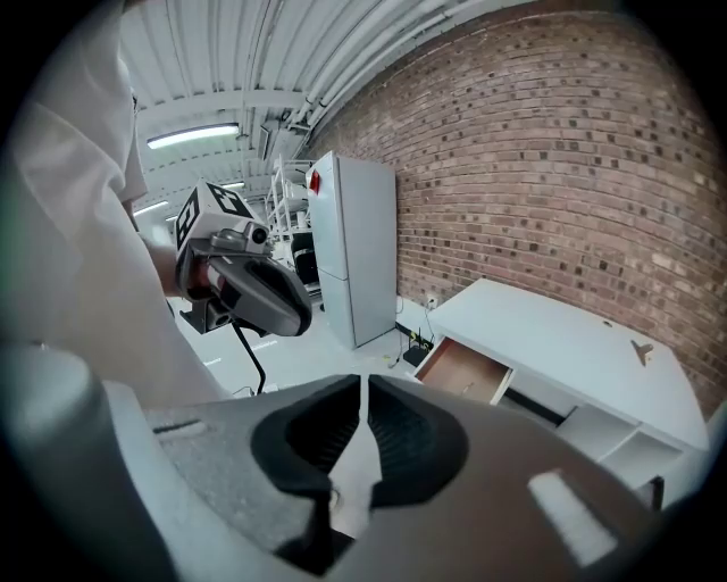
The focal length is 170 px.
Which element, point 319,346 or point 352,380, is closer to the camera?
point 352,380

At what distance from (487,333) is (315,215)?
4.532 ft

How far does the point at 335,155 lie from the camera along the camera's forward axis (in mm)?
915

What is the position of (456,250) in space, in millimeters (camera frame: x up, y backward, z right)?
(269, -1073, 627)

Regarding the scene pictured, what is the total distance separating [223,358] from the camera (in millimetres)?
1369

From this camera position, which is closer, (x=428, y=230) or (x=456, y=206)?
(x=456, y=206)

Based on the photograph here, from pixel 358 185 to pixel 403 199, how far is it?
435 millimetres

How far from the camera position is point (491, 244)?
0.866 m

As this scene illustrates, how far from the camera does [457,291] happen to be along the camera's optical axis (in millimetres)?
1146

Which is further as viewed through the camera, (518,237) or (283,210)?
(283,210)

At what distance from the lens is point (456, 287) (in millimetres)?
1145

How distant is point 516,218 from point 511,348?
73.4 cm

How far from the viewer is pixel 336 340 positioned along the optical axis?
1658 mm

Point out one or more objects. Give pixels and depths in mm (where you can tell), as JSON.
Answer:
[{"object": "desk", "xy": [568, 331]}, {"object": "tall white cabinet", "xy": [352, 246], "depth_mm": 1196}]

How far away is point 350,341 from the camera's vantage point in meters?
1.478

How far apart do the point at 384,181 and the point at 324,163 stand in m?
0.468

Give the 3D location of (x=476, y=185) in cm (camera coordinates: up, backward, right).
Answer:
(62.1, -82.1, 66.9)

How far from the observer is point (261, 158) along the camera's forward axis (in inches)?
105.87
